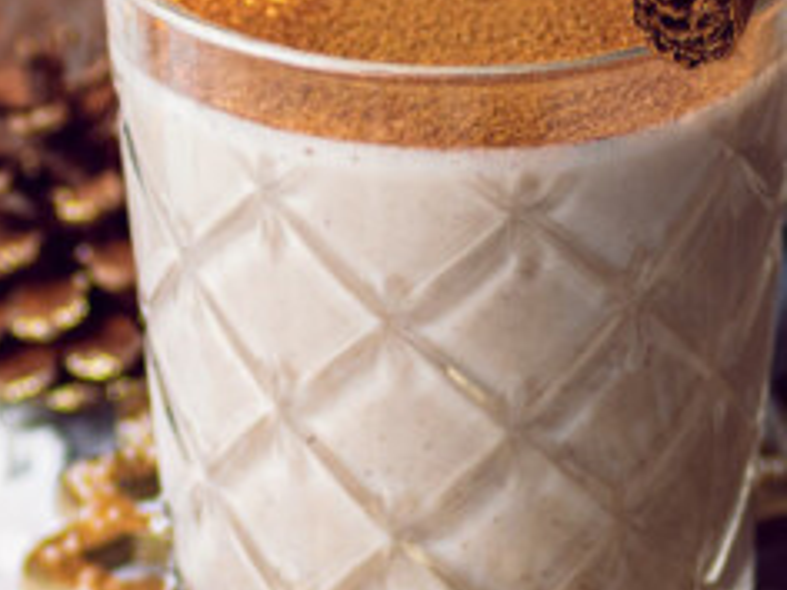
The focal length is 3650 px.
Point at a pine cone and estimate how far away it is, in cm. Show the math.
Pixel: (35, 238)
Endpoints: (31, 45), (41, 401)
Span in the image = sqrt((41 - 31)**2 + (401 - 45)**2) = 356 px
Real span ~ 5.2 cm
Depth = focal length * real span / span in the image = 3650 * 5.2 / 356 = 53.3 cm
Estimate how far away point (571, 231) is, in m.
0.429
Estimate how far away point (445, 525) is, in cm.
44.7
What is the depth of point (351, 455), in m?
0.445
